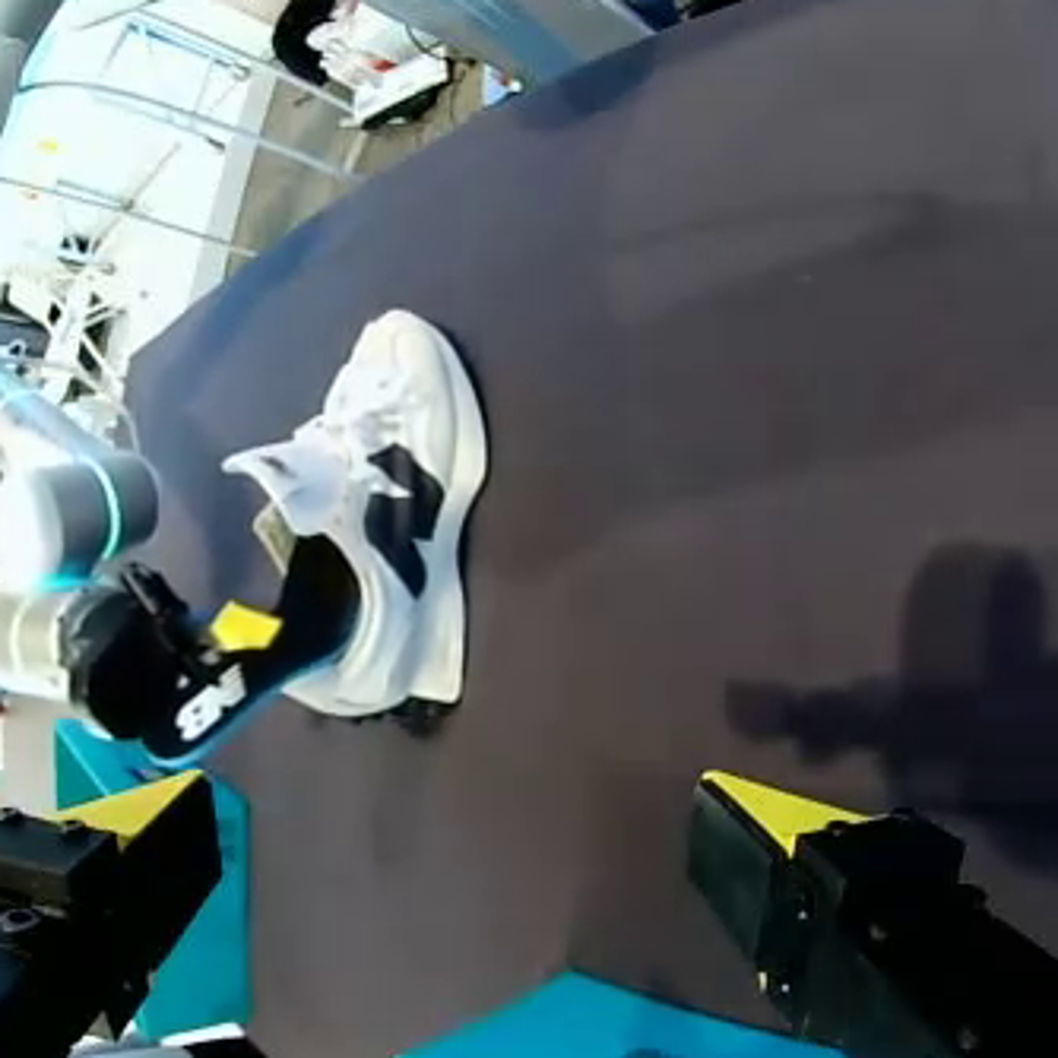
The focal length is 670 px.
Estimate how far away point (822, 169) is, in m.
0.30
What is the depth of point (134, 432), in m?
1.06
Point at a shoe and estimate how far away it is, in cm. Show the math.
Location: (381, 476)
Endpoints: (335, 380), (424, 697)
Size in pixels = √((424 - 335)² + (697 - 380)²) = 329 px
Real size ≈ 22.1 cm
Depth = focal length × real size / size in pixels = 670 × 22.1 / 329 = 45.0 cm
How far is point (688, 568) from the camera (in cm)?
34.2
